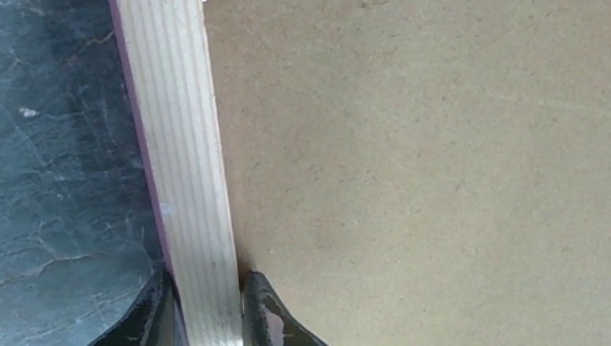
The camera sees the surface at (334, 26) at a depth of 133mm.
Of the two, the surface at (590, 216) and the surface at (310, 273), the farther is the surface at (590, 216).
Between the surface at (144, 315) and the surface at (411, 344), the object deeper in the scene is the surface at (411, 344).
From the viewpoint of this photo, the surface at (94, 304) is 143mm away.
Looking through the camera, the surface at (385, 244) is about 170mm away.
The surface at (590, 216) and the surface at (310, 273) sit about 98mm from each other.
